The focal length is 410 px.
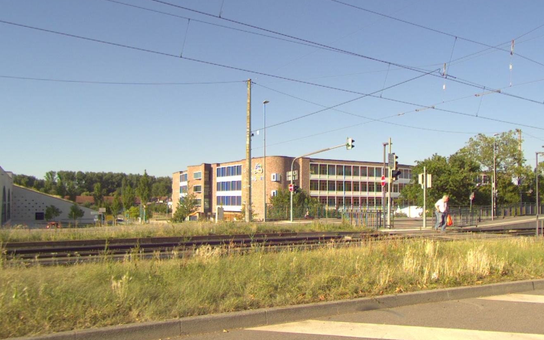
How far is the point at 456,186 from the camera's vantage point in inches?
2086

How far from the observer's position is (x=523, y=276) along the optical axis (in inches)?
273

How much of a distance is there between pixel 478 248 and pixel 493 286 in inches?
69.5

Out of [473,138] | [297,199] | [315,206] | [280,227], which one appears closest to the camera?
[280,227]

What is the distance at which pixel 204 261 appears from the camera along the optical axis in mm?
6326

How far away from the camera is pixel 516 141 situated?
55455 mm

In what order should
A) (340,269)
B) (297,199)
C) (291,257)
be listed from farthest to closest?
(297,199) → (291,257) → (340,269)

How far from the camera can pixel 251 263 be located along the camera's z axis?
6.34 meters

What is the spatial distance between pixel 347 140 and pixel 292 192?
1470 centimetres

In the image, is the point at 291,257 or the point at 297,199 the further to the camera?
the point at 297,199

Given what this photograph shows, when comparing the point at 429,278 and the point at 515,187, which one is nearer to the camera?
the point at 429,278

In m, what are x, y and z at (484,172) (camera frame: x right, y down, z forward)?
(28.80, 0.34, 56.09)

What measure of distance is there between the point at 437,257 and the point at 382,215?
50.6ft

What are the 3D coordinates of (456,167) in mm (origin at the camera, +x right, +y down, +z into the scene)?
(21899, -269, 49173)

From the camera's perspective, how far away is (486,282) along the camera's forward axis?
6.47 metres

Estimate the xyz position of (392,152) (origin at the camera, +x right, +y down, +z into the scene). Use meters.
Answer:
(6.20, -0.86, 21.27)

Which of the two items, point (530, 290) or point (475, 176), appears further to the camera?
point (475, 176)

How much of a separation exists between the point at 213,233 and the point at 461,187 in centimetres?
4424

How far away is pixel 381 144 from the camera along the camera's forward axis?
22.8 metres

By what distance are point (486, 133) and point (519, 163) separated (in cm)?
557

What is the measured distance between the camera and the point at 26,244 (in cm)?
1113

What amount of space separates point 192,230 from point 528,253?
991 cm

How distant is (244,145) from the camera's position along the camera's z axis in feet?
117
